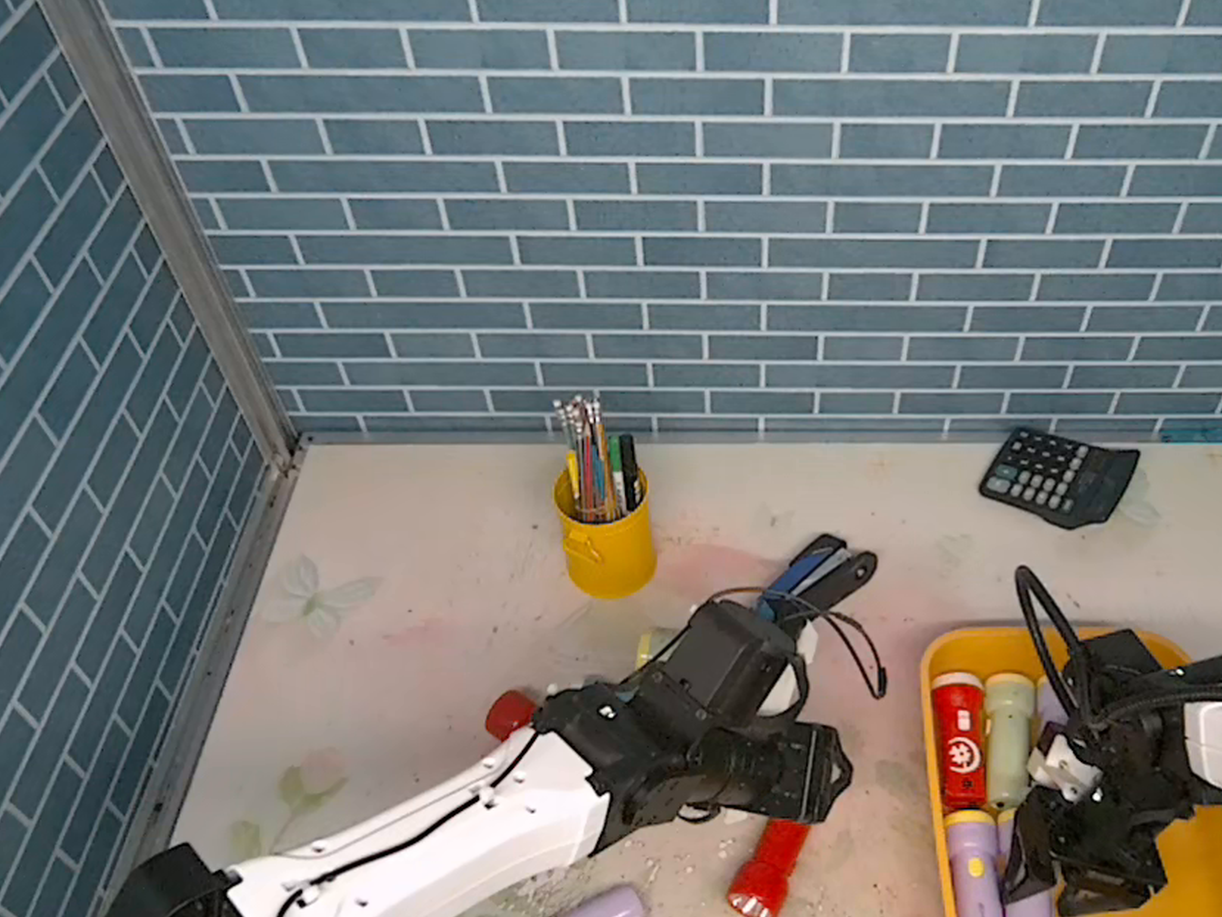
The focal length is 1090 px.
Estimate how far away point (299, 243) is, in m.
1.091
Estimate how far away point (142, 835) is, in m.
0.990
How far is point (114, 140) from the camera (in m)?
0.966
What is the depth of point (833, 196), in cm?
104.7
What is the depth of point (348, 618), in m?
1.089
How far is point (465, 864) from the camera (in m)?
0.509
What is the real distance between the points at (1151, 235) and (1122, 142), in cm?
11.6
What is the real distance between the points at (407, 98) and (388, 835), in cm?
72.2
